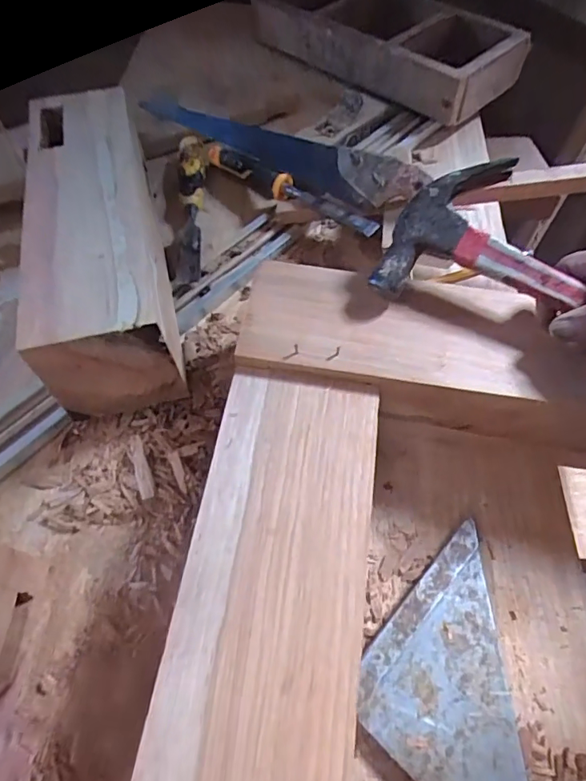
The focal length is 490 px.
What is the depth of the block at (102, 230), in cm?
47.7
